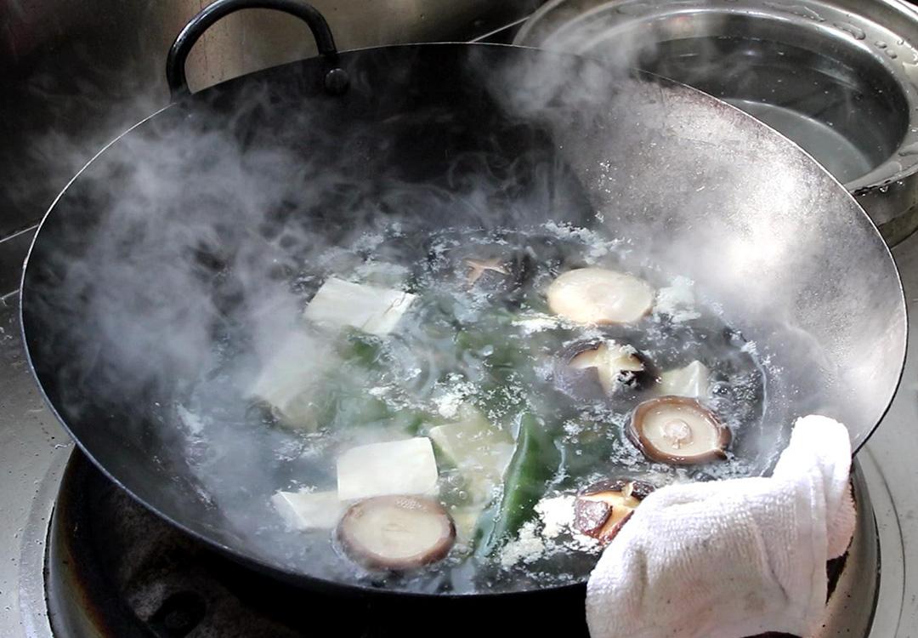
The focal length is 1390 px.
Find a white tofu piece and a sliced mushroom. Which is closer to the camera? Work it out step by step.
White tofu piece: at (358, 306), depth ~ 74.5 cm
Sliced mushroom: at (396, 532), depth ~ 61.2 cm
Compare the depths: 61.2 < 74.5
Closer to the camera: sliced mushroom
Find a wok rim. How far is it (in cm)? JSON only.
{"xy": [365, 589], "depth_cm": 52.5}
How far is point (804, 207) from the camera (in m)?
0.712
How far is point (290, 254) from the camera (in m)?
0.785
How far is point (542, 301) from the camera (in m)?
0.756
